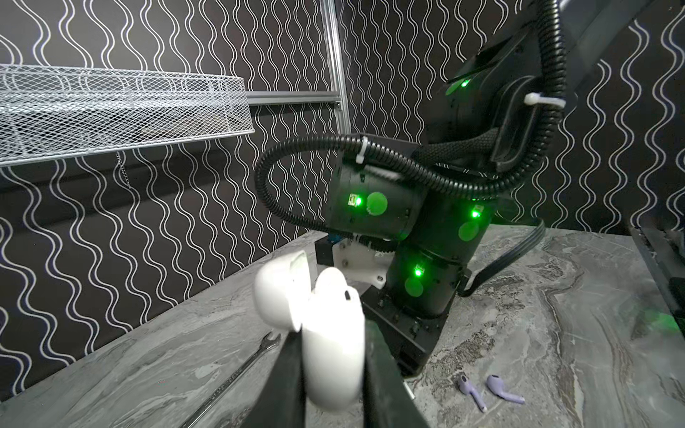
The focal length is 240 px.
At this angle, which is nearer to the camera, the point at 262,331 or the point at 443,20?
the point at 262,331

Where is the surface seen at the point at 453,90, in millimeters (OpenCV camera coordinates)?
(84, -88, 179)

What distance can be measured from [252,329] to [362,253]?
0.917 feet

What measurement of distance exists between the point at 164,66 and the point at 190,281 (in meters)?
0.452

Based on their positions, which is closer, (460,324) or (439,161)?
(439,161)

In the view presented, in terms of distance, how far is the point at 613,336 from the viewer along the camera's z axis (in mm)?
310

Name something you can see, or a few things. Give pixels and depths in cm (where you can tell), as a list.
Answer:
- slim steel wrench (229, 379)
- white charging case (334, 345): 7.1 cm

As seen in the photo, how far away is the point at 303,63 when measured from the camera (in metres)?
0.756

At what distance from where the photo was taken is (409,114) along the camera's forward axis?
0.741 metres

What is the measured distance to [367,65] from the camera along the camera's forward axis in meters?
0.777

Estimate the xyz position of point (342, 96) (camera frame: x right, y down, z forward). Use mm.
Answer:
(-2, -407, 863)

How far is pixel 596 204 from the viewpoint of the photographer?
54.1 cm

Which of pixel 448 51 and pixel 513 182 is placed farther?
pixel 448 51

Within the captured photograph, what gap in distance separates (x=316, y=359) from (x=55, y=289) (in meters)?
0.596

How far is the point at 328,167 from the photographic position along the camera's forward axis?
88.2cm

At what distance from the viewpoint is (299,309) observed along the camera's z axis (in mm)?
78

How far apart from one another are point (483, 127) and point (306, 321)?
152 millimetres

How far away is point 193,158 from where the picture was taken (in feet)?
1.802
